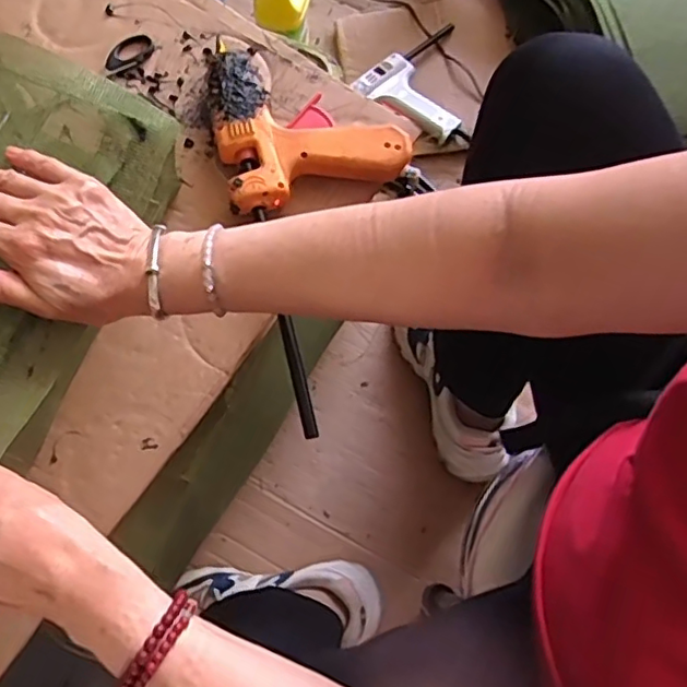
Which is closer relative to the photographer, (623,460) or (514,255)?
(514,255)

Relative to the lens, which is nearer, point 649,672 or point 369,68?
point 649,672

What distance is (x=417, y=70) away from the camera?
0.97 metres

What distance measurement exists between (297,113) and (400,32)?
0.51 meters

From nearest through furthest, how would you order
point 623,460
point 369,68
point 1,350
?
point 1,350 → point 623,460 → point 369,68

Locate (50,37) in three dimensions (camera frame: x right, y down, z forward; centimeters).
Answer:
(-29.1, -30.3, 56.5)

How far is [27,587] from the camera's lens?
299 mm

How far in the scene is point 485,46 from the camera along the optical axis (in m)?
0.99

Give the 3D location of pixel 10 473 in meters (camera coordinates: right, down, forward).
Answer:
(-0.176, 0.067, 0.320)

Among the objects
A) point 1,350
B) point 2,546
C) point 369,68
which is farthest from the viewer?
point 369,68

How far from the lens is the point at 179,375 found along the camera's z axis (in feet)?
1.66

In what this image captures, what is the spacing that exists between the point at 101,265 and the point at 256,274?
0.10m

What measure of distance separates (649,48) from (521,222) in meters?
0.68

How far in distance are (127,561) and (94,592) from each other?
0.070ft

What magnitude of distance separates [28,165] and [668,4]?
2.853 feet

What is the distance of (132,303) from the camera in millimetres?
385

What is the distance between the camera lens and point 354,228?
36.0 cm

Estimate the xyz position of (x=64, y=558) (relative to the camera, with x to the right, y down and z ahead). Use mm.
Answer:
(-135, 101, 301)

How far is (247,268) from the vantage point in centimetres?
37.1

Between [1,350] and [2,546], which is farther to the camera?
[1,350]

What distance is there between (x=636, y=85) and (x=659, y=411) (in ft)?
0.98

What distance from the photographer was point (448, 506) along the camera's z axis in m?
0.83

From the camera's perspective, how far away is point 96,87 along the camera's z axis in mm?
409
